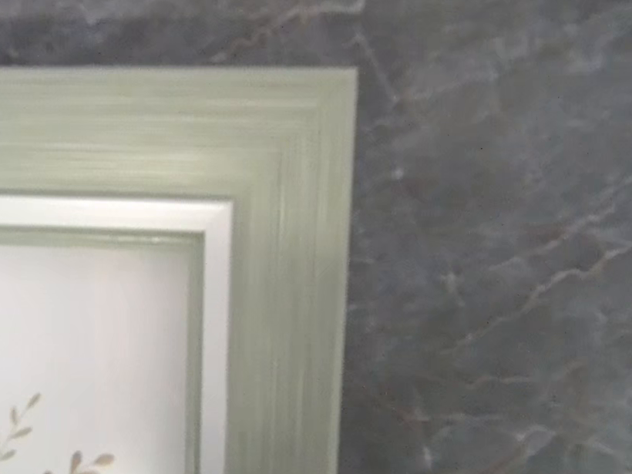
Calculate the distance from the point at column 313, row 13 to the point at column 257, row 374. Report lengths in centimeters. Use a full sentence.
The straight-line distance between the point at column 313, row 13 and the point at column 257, row 374 is 5.9 cm.
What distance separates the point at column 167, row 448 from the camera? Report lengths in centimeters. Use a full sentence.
From the viewpoint of this photo, the point at column 167, row 448 is 9.1 cm away.
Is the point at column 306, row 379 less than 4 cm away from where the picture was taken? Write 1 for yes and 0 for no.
0
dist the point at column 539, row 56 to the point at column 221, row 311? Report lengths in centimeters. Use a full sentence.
The point at column 221, row 311 lies at a distance from the point at column 539, row 56 of about 6.7 cm.
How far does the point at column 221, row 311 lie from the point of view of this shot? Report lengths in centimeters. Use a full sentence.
The distance from the camera to the point at column 221, row 311 is 8.2 cm.
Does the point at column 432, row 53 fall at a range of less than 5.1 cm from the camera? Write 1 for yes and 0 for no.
0
